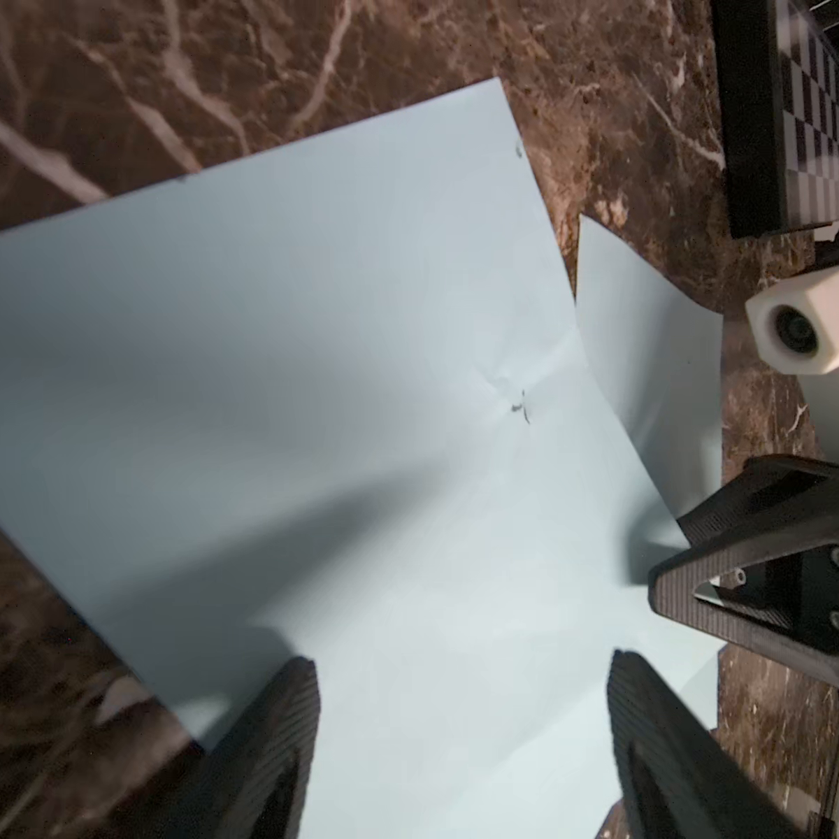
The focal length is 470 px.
To line the gripper up with the sheet at pixel (247, 382), it should move 0.041 metres to the left and 0.051 metres up.
The forward distance from the fingertips along the approach axis to the sheet at pixel (247, 382) is 0.021 metres.
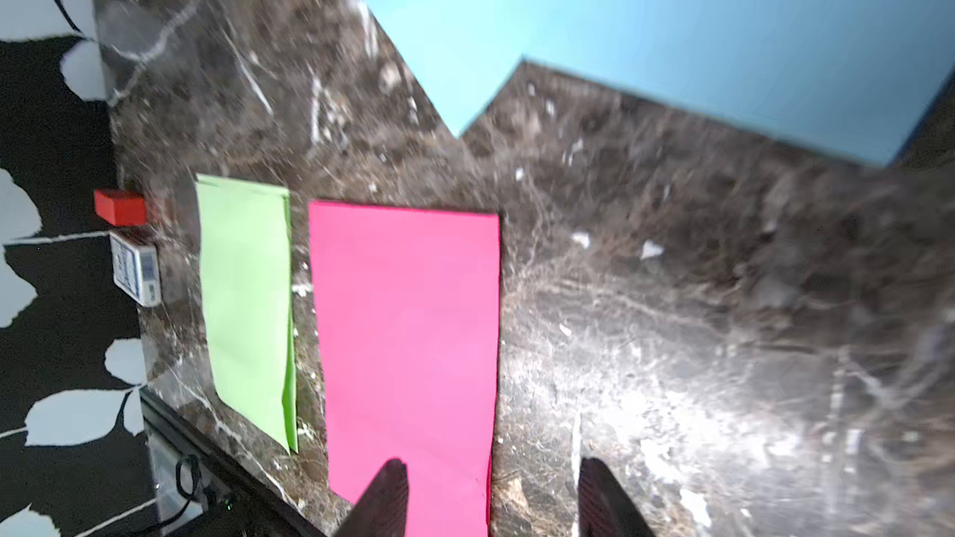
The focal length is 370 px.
The forward distance from the fingertips along the approach axis to the pink sheet at pixel (404, 268) is 0.130 metres.
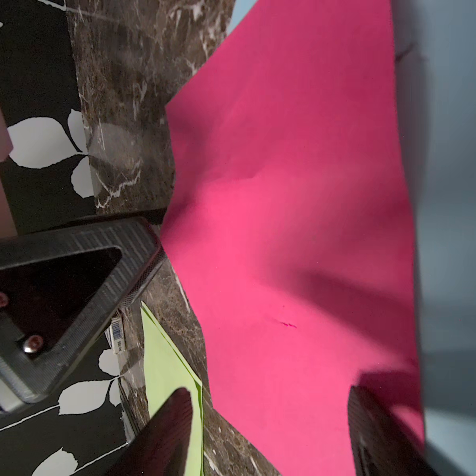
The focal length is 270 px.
The forward distance from the fingertips along the approach axis to the pink sheet at pixel (288, 229) is 0.036 metres.
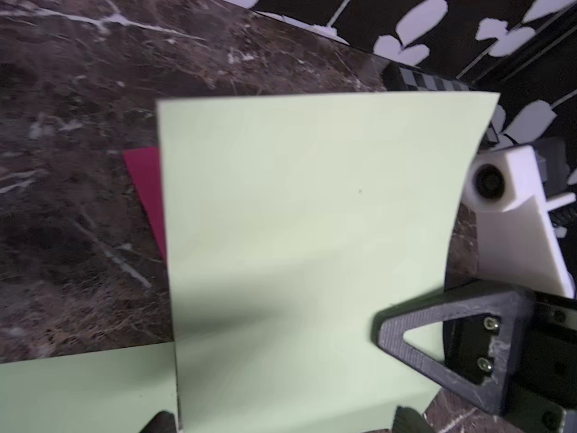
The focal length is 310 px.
The forward distance from the fingertips along the approach axis to the light green sheet at pixel (311, 188) is 0.055 metres.
